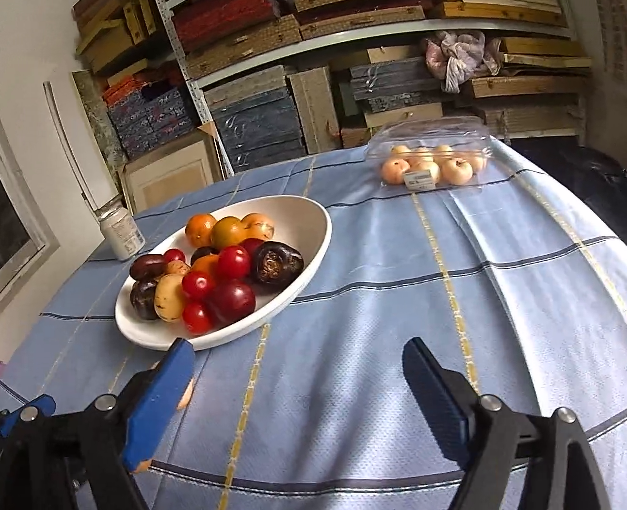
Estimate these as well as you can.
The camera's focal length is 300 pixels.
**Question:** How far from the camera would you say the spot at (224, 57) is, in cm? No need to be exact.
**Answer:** 106 centimetres.

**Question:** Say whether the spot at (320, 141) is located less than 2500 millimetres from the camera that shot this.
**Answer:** Yes

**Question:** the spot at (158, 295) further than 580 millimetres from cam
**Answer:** No

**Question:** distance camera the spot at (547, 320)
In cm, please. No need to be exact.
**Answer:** Depth: 17 centimetres.

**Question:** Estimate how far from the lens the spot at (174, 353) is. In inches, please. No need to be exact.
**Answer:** Maybe 4 inches.

